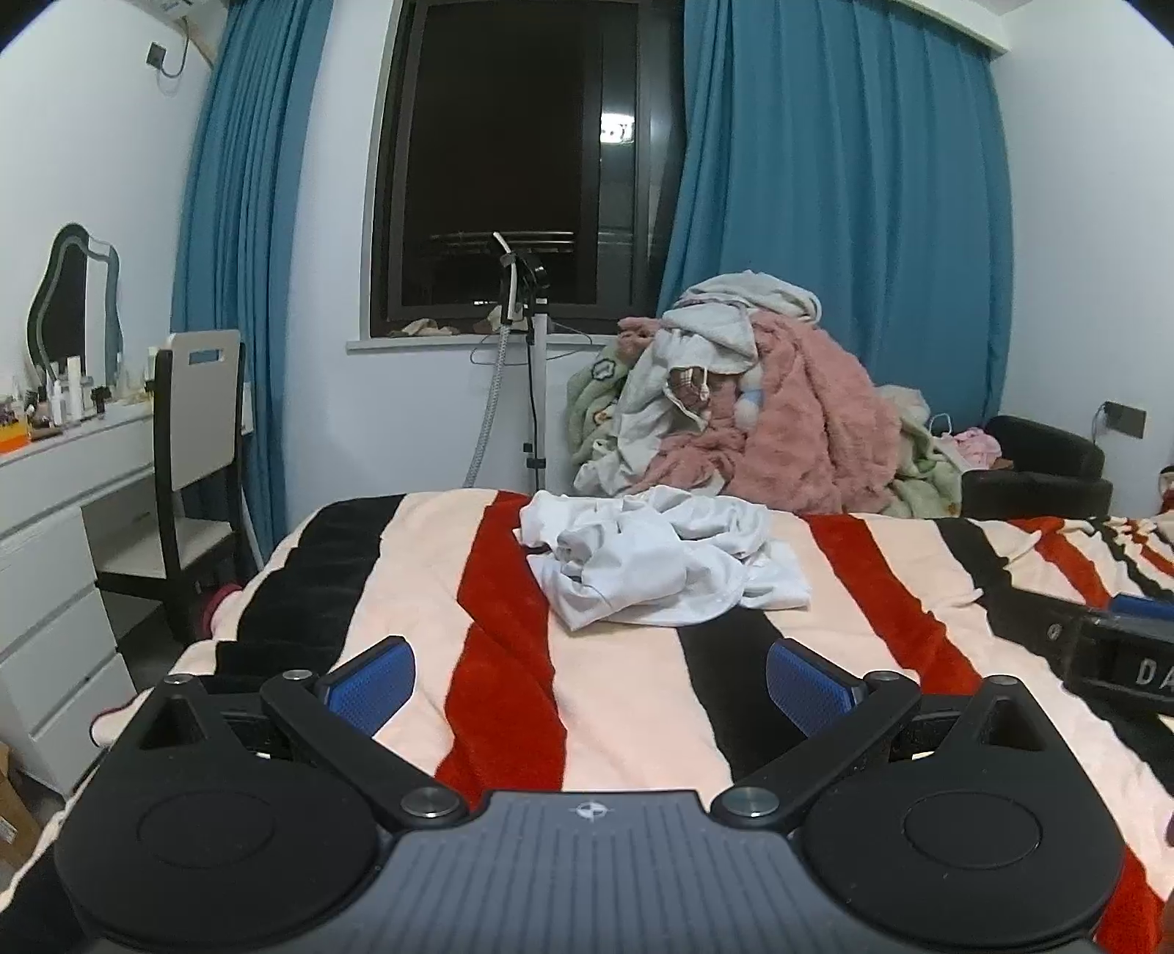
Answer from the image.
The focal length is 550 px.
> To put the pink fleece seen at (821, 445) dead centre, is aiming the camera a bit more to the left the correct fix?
No.
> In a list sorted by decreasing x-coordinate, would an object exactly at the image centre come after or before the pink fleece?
After.
